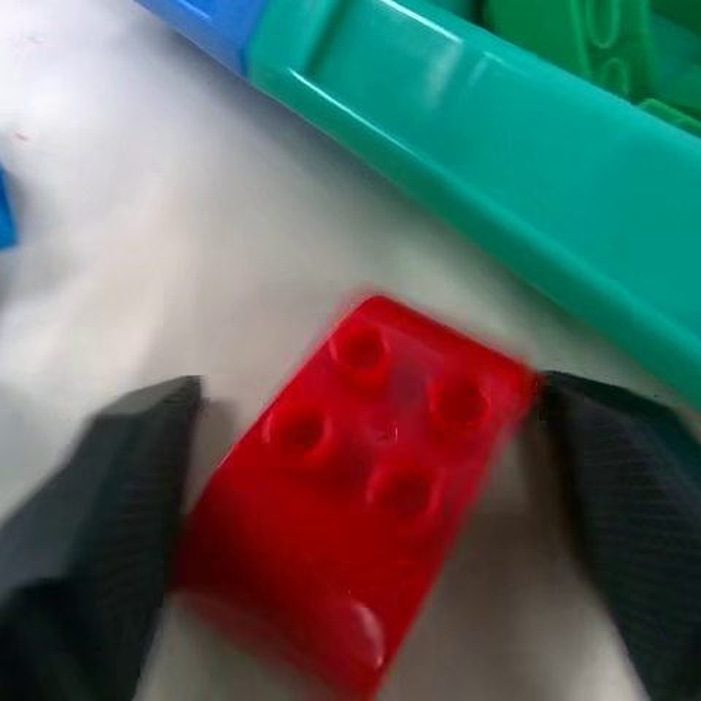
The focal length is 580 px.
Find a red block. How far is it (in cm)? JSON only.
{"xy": [323, 526], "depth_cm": 7.6}
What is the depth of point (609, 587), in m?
0.07
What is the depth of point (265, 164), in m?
0.14
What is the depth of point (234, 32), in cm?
10.9
